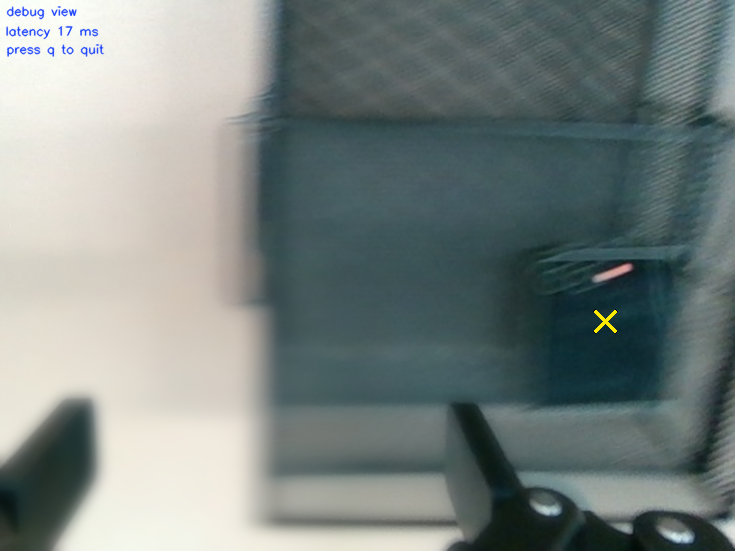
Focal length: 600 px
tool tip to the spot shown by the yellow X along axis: 25 centimetres
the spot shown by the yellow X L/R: right
